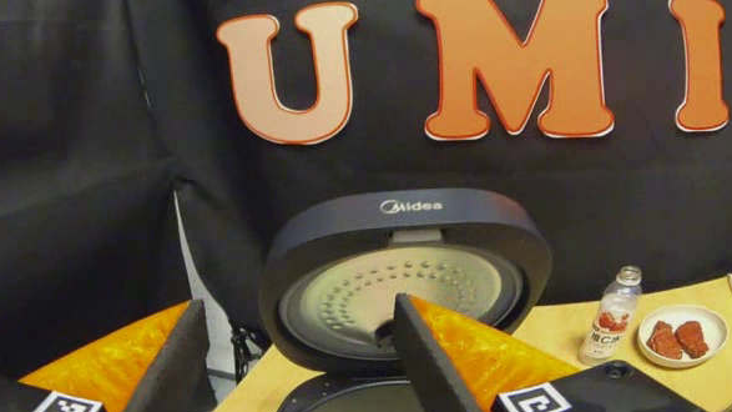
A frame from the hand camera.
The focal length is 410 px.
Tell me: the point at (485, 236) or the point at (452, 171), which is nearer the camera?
point at (485, 236)

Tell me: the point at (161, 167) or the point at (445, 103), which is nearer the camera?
point at (445, 103)

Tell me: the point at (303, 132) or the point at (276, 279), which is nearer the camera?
point at (276, 279)

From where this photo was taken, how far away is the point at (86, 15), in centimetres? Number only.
65

